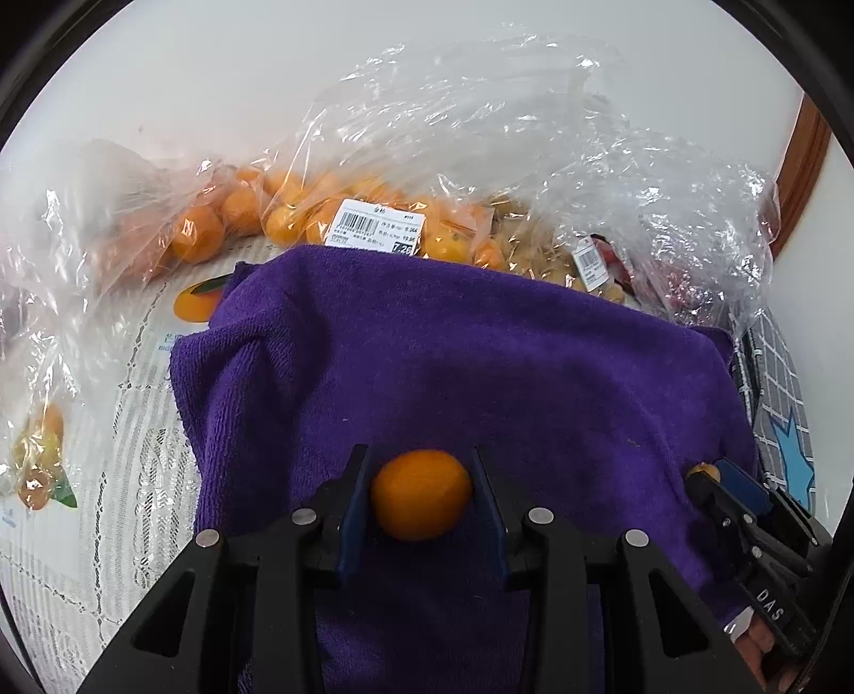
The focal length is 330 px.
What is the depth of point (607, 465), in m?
0.150
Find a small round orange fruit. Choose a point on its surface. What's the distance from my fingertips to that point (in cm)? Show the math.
Where the fingertips would meet: pixel (421, 455), depth ≈ 13.1 cm
Small round orange fruit: pixel (422, 490), depth ≈ 9.8 cm
Forward = object depth - fingertip depth = 9.8 - 13.1 = -3.3 cm
Right of the fingertips ≈ 0.0 cm
Down from the fingertips ≈ 0.3 cm
Total distance = √(forward² + right² + down²) = √((-3.3)² + 0.0² + 0.3²) = 3.3 cm
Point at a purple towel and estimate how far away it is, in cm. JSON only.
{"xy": [327, 350], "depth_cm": 15.1}
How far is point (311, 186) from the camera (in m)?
0.188
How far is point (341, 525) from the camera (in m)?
0.075
